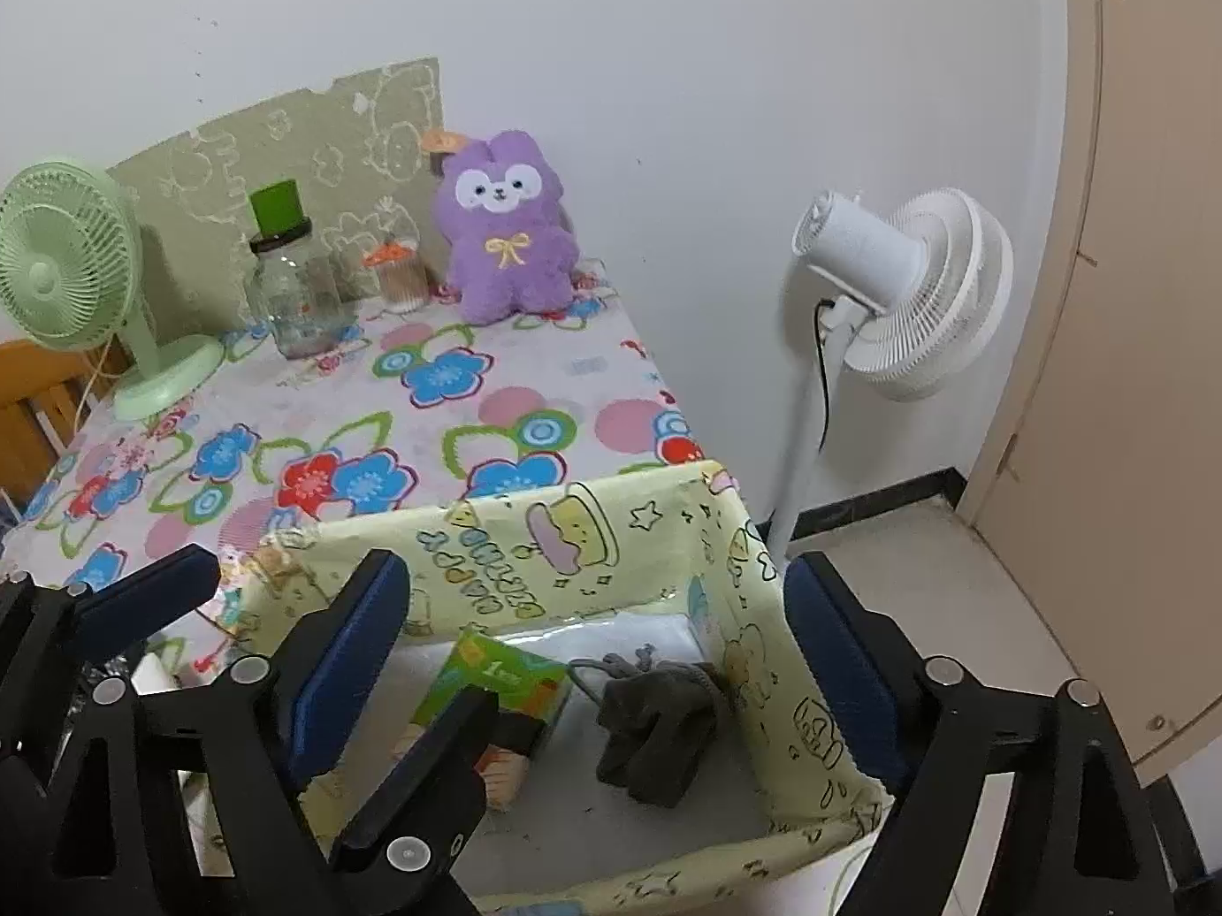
the purple plush rabbit width estimate (centimeters): 12
distance between the purple plush rabbit located at column 499, row 195 and the green lid located at column 278, row 203 (centimeters): 23
distance camera to the green lid (centimeters): 44
depth reading for the white fan located at column 920, row 283 (centimeters): 55
the purple plush rabbit depth (from camera) (centimeters): 52
